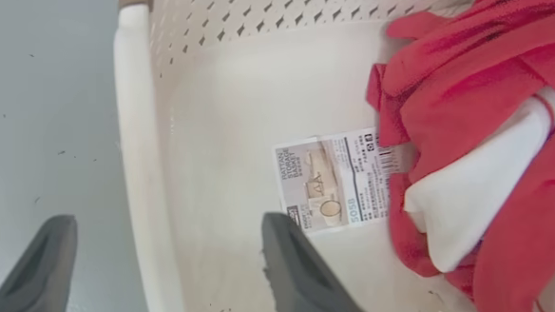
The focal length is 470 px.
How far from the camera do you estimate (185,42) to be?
9.31 inches

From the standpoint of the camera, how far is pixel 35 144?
0.237m

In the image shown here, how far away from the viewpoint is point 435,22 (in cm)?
27.8

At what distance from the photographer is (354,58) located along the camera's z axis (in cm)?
30.1

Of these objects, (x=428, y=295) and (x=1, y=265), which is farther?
(x=428, y=295)

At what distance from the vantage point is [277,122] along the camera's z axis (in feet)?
0.927

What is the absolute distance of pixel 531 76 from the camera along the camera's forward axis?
0.231 m

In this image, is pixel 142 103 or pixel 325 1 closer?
pixel 142 103

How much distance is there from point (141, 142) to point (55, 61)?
0.584ft

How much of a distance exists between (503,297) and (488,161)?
0.215ft

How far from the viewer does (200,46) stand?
25.1cm

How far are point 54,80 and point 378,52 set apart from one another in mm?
198

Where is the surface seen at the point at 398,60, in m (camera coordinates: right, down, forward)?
(0.068, -0.055, 0.284)

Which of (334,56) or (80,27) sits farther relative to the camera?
(334,56)

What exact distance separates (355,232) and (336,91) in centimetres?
8.7

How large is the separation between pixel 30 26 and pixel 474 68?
234 mm

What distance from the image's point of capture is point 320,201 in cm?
28.8

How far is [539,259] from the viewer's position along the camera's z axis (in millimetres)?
238

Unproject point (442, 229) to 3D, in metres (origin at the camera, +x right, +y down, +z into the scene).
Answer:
(0.083, 0.038, 0.260)

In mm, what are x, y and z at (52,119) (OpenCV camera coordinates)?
(-126, -21, 241)

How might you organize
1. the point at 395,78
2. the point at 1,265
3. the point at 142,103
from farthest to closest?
the point at 395,78 > the point at 1,265 > the point at 142,103

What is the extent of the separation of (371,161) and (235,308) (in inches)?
4.82

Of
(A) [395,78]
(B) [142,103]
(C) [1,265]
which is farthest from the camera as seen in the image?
(A) [395,78]
